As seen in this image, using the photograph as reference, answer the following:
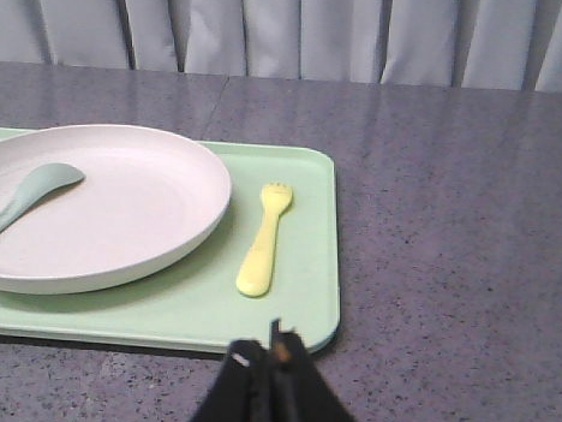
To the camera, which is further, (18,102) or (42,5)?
(42,5)

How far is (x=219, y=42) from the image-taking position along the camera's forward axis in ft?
2.454

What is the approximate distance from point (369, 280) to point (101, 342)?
0.181 meters

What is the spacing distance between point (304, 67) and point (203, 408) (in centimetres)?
71.1

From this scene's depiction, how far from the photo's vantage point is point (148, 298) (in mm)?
376

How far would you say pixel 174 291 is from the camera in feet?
1.258

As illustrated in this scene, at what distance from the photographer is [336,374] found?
333 mm

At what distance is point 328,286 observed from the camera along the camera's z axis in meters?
0.392

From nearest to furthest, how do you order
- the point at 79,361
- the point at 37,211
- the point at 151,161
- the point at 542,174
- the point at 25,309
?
the point at 79,361
the point at 25,309
the point at 37,211
the point at 151,161
the point at 542,174

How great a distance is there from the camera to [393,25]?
28.82 inches

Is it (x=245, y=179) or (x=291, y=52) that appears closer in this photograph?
(x=245, y=179)

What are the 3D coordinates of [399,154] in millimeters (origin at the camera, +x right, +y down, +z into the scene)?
(115, -55, 583)

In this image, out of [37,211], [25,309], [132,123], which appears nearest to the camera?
[25,309]

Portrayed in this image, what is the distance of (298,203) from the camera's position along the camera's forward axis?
48.6 cm

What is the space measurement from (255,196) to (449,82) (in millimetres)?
383

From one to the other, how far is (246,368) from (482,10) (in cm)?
70.7

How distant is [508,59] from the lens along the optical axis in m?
0.739

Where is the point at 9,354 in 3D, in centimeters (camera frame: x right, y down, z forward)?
(-15.6, 8.2, 33.4)

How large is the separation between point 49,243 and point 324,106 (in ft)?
1.227

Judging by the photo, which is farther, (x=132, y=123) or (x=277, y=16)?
(x=277, y=16)

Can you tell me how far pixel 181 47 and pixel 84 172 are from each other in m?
0.325

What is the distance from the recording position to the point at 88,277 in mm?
346

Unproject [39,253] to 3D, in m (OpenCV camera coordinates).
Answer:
(-0.169, 0.029, 0.406)
